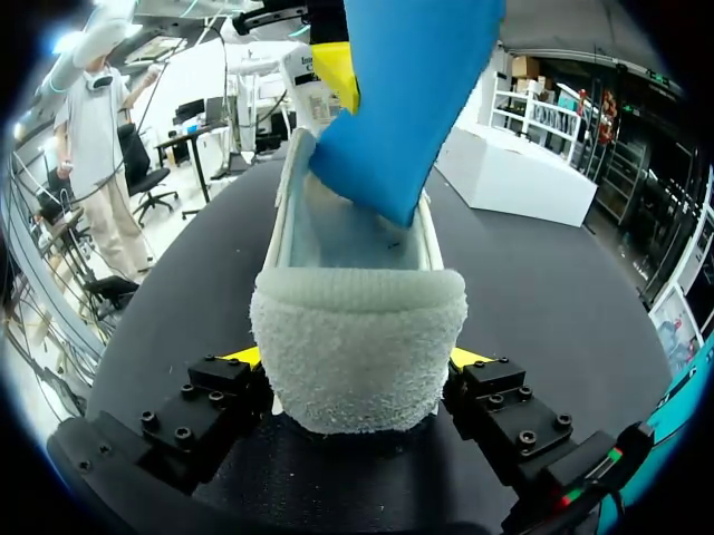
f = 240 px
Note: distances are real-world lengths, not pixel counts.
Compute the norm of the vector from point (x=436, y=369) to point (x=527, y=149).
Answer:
approx. 16.0 in
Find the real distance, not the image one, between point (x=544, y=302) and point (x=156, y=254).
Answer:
approx. 82.8 in
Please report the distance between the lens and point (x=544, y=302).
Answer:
approx. 6.9 in
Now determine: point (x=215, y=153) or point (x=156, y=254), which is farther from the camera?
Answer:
point (x=215, y=153)
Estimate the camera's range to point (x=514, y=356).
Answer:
approx. 5.4 in
